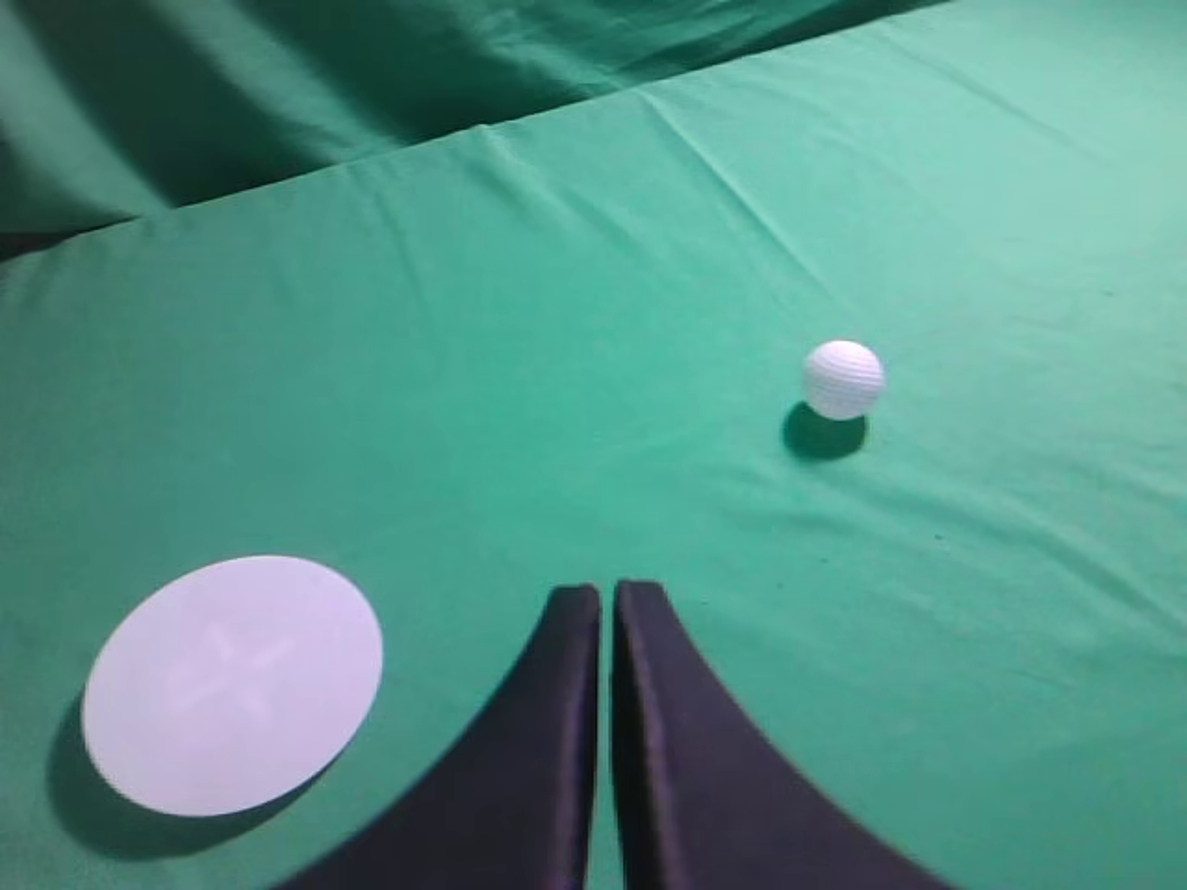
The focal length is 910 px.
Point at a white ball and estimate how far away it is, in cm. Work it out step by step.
Pixel: (842, 371)
Edges: (805, 381), (883, 381)
Span in pixels = 883 − 805 = 78 px
Actual span ≈ 3.7 cm
Depth = focal length × actual span / span in pixels = 910 × 3.7 / 78 = 43.2 cm
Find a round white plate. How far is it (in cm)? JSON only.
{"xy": [236, 681], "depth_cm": 38.7}
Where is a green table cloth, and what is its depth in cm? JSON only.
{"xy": [475, 369], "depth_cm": 52.1}
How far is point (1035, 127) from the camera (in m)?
0.646
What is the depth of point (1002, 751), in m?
0.349
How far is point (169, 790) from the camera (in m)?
0.355
